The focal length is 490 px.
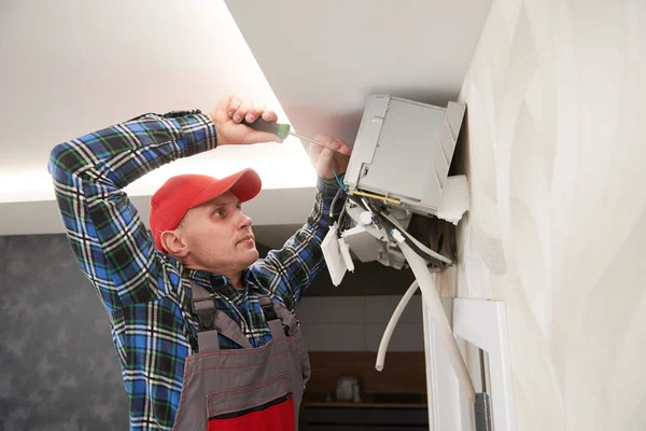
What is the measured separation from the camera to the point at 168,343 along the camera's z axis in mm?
1146

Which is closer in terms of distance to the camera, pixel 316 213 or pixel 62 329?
pixel 316 213

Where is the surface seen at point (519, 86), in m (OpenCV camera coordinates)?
(0.22, -0.15, 0.55)

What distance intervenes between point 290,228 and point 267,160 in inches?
24.1

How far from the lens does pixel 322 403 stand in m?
3.50

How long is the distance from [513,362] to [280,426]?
2.71 ft

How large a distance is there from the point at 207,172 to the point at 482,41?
75.0 inches

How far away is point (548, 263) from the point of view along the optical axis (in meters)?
0.45

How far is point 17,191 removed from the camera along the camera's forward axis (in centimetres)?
270

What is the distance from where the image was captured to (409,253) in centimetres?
102

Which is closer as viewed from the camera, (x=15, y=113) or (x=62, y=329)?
(x=15, y=113)

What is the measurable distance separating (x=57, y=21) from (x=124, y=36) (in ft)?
0.53

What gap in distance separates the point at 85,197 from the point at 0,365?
2755mm

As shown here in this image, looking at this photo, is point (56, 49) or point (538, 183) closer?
point (538, 183)

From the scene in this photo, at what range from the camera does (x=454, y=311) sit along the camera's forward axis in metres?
1.05

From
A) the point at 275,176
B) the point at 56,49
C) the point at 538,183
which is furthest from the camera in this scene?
the point at 275,176

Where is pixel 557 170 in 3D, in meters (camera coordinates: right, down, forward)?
(0.20, -0.04, 0.43)

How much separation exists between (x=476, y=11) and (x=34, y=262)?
3.29 meters

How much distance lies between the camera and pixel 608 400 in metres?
0.33

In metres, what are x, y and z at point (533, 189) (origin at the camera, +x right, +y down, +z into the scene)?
(0.22, -0.03, 0.50)

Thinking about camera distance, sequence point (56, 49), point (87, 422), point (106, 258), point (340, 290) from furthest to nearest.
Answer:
point (340, 290), point (87, 422), point (56, 49), point (106, 258)

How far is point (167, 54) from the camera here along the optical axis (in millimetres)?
1432

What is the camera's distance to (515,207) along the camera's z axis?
1.87 ft
